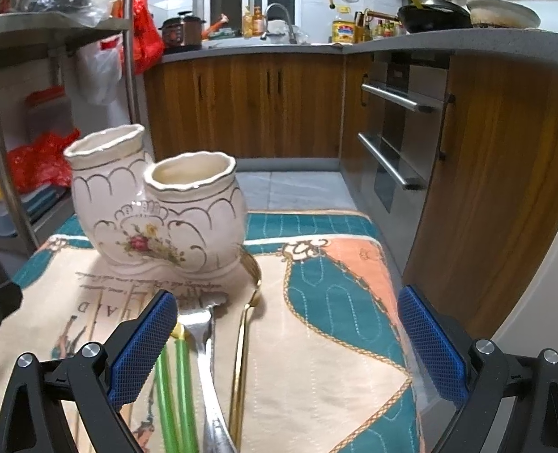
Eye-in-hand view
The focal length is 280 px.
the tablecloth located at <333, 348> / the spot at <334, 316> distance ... 0.03m
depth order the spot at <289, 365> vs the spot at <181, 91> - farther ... The spot at <181, 91>
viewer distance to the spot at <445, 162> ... 0.51m
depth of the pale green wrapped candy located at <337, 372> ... Pale green wrapped candy not found
